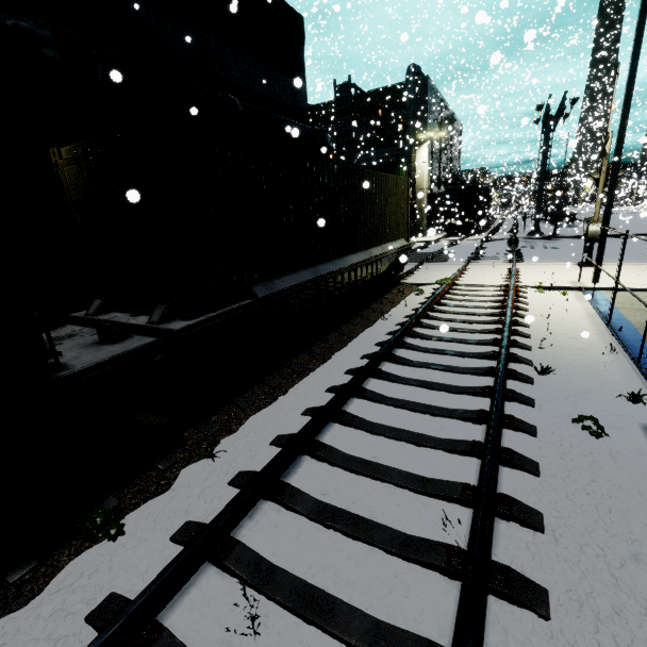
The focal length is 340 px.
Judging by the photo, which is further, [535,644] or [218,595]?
[218,595]

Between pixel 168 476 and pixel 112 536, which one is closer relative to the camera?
pixel 112 536

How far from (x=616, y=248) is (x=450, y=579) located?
25906 millimetres

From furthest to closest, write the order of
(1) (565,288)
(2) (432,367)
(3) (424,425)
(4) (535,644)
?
(1) (565,288), (2) (432,367), (3) (424,425), (4) (535,644)

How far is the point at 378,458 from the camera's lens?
413 cm

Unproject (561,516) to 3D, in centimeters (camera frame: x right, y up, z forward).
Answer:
(222, -181, 319)

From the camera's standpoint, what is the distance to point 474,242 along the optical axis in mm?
29687

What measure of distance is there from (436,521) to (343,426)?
1.80m

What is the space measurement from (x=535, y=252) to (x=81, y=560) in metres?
25.3

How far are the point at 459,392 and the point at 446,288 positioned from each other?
752 centimetres

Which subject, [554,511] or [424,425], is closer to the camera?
[554,511]

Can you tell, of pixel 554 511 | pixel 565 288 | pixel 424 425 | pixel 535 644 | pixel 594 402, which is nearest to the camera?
pixel 535 644

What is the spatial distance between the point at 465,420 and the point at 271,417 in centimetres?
280

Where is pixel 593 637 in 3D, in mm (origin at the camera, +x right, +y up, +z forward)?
(1830, -2140, 2307)

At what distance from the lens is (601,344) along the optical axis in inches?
283

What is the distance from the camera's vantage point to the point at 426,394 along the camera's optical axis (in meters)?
5.49

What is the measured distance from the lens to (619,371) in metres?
5.99

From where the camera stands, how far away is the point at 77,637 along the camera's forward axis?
2428 millimetres

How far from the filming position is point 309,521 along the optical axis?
3283mm

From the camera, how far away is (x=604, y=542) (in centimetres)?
301

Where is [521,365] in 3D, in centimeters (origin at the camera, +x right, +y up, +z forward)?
(359, -77, 621)

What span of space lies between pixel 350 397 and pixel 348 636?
124 inches

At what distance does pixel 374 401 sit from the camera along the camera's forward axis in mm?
5295
